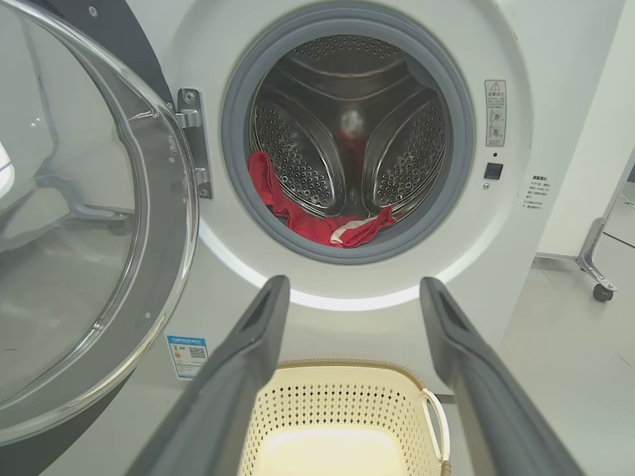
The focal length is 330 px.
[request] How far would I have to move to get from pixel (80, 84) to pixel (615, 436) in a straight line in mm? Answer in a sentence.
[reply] The direct distance between pixel (80, 84) and pixel (615, 436) works out to 942mm.
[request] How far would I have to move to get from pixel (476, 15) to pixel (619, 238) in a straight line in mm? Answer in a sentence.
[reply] The direct distance between pixel (476, 15) and pixel (619, 238) works out to 1626mm.
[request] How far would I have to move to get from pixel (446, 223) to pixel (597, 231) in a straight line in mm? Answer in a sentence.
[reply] The direct distance between pixel (446, 223) and pixel (597, 231) works out to 901mm.
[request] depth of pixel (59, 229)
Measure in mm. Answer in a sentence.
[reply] Looking through the camera, pixel (59, 229) is about 309mm away.
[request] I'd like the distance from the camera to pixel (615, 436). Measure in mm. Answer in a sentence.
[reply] From where the picture was taken, pixel (615, 436) is about 524mm away.
